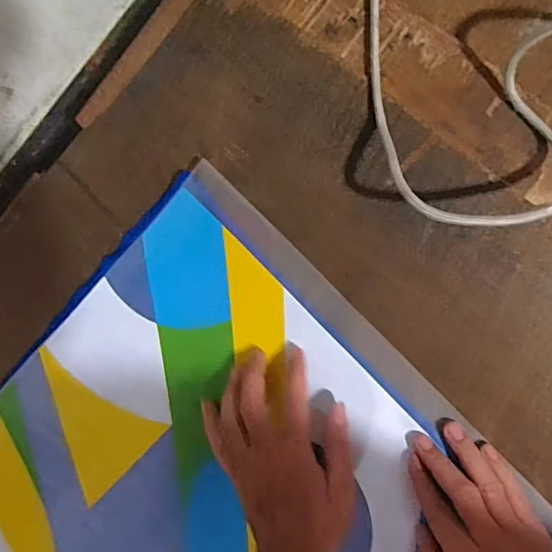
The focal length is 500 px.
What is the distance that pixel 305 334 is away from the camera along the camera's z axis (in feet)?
1.399

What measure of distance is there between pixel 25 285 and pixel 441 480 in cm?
42.5

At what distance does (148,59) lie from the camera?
48.0cm

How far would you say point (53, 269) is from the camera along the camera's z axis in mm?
508

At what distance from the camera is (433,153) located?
1.315 ft

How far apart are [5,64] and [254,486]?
0.436 meters

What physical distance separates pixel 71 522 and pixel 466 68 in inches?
20.81

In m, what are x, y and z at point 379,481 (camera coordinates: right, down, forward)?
(0.087, 0.173, 0.407)

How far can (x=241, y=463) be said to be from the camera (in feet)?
1.310

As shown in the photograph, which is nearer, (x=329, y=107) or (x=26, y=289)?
(x=329, y=107)

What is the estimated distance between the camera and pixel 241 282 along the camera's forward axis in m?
0.442

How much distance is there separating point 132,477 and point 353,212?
309 millimetres

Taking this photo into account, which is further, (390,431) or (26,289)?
(26,289)

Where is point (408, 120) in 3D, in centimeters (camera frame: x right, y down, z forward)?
(11.0, -12.7, 40.7)

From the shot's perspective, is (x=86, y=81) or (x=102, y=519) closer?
(x=102, y=519)

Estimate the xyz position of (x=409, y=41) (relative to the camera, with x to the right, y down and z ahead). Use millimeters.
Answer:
(110, -192, 410)

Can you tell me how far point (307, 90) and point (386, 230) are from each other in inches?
5.45

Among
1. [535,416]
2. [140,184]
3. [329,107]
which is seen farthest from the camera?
[140,184]

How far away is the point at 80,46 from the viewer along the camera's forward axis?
54.0 cm

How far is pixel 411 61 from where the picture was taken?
0.409 metres

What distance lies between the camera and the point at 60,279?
0.504 metres

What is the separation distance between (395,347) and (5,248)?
1.266ft

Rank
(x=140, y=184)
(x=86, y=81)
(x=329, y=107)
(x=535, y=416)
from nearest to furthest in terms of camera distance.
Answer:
(x=535, y=416), (x=329, y=107), (x=140, y=184), (x=86, y=81)
